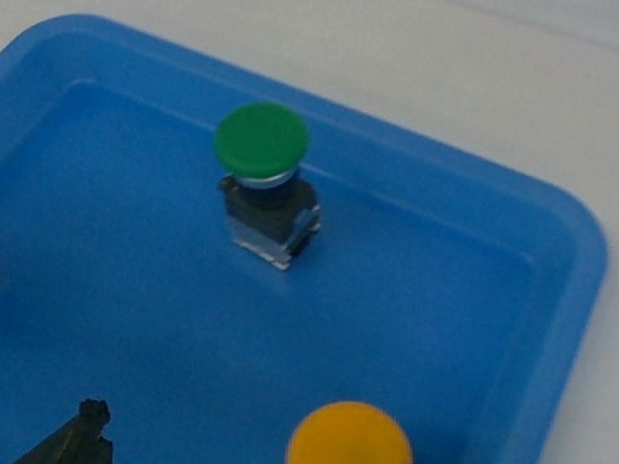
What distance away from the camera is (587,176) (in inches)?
14.92

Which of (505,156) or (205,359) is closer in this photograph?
(205,359)

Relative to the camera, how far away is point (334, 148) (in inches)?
14.09

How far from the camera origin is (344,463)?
213 mm

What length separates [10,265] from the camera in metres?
0.352

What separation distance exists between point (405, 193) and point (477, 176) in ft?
0.128

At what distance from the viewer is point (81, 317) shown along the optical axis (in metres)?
0.331

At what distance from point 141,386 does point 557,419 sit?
19.0 centimetres

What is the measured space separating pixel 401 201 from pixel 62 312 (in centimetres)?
18.1

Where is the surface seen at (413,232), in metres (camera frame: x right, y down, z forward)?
(0.054, 0.001, 0.353)

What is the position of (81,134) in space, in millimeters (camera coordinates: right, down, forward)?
(-135, -57, 405)

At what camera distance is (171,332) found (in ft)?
1.064

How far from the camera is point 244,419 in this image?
29.7 centimetres

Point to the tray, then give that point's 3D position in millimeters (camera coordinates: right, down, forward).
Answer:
(111, 354), at (-94, 59, 318)

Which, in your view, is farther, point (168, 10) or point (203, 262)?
point (168, 10)

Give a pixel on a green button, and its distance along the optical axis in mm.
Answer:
[262, 144], 288 mm

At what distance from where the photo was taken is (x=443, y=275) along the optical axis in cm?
33.8

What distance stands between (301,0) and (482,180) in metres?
0.217

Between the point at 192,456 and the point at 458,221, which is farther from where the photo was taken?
the point at 458,221
